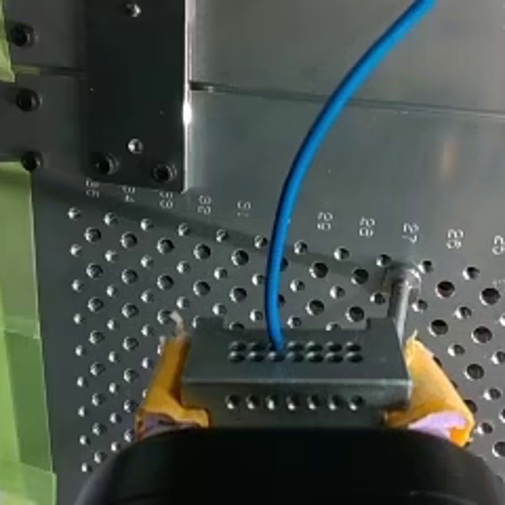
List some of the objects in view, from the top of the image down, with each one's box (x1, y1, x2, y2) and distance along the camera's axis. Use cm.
- black metal plate: [84, 0, 185, 191], 28.7 cm
- metal pin: [385, 265, 421, 345], 29.2 cm

